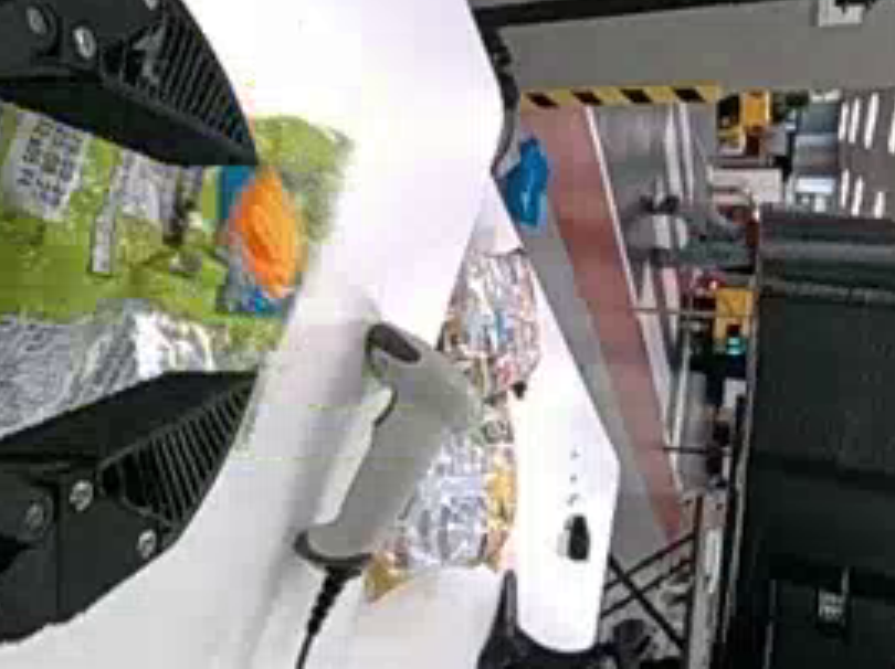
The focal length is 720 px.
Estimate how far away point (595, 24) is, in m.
2.471
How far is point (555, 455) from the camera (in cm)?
111.7
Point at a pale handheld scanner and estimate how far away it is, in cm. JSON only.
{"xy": [435, 412], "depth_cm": 46.9}
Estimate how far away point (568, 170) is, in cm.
363.8
